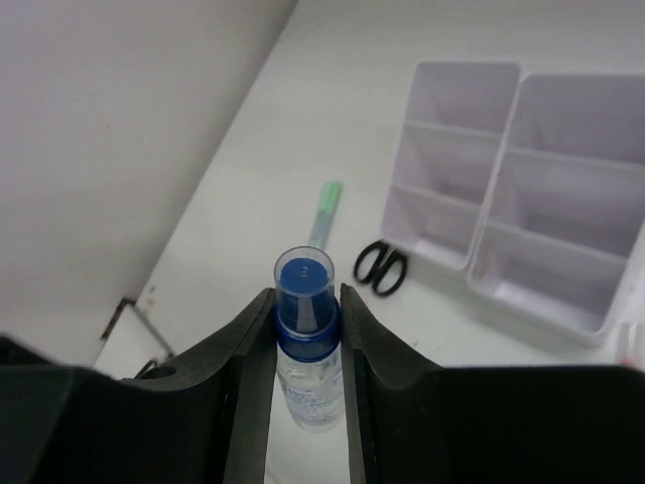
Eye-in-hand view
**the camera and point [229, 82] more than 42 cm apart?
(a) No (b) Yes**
(b) Yes

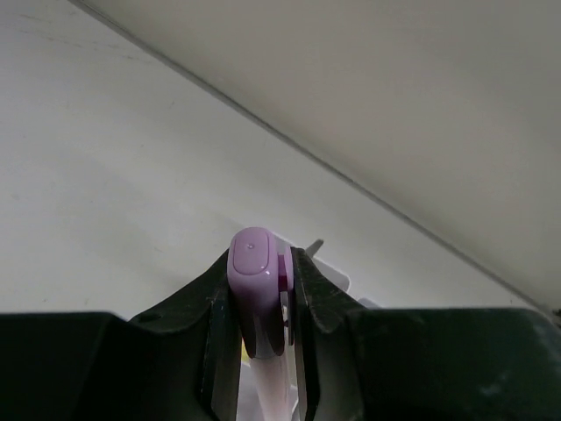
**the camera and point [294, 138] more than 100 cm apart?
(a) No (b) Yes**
(a) No

